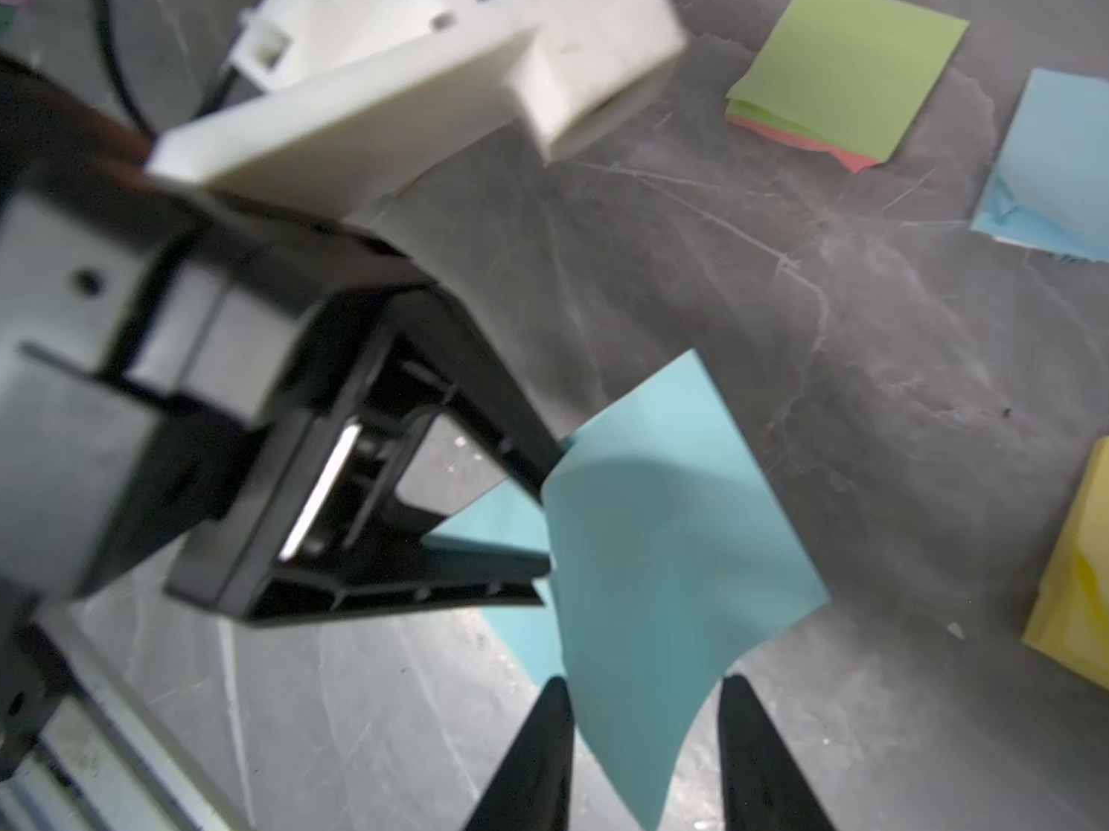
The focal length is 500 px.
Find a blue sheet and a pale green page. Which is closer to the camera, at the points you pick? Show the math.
Blue sheet: at (1066, 187), depth: about 18.7 cm
Pale green page: at (854, 56), depth: about 21.9 cm
Depths: 18.7 < 21.9
Closer: blue sheet
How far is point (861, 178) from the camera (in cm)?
21.6
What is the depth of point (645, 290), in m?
0.226
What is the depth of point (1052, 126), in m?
0.199
